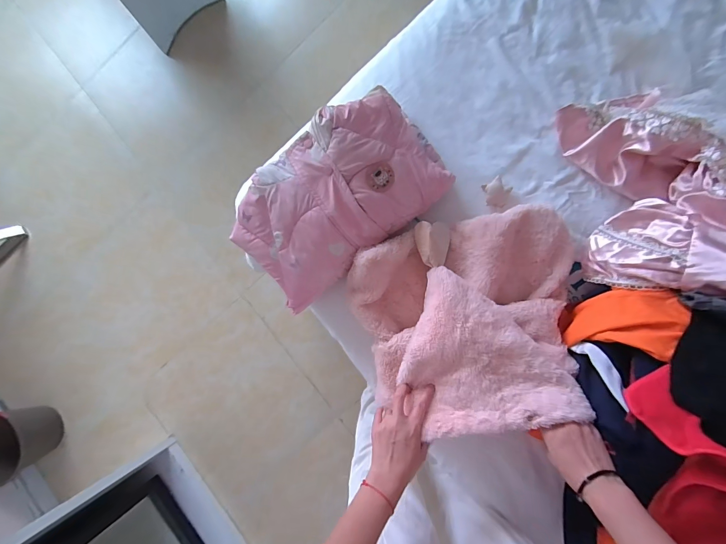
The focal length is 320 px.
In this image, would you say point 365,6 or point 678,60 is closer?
point 678,60

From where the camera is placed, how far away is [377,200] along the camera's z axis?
0.553m

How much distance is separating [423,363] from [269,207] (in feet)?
1.251

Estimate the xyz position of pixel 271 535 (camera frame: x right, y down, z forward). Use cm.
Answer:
(-34.0, 97.7, 117.8)

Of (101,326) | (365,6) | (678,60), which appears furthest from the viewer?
(101,326)

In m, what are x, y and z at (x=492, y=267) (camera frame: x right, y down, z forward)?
(0.223, -0.007, 0.548)

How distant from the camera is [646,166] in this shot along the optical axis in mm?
553

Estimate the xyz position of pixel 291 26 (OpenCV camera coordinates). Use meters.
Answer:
(-0.266, -0.911, 1.179)

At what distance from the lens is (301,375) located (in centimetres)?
124.6

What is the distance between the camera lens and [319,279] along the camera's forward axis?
0.593m

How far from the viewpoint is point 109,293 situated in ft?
4.436

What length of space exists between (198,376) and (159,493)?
16.14 inches

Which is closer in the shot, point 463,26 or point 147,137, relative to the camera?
point 463,26

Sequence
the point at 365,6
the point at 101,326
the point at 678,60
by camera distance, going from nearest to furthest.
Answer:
the point at 678,60, the point at 365,6, the point at 101,326

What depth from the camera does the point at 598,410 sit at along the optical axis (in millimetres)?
474

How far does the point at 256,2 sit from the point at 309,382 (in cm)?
145.9

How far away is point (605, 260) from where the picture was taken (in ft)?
1.709

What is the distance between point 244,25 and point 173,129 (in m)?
0.477

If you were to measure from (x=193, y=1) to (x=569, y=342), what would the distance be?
1.579 m

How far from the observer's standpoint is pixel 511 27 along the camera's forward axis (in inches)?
24.13

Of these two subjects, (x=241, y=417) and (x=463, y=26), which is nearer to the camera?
(x=463, y=26)

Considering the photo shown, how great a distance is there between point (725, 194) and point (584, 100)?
0.903 ft

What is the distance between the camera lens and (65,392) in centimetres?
129.4
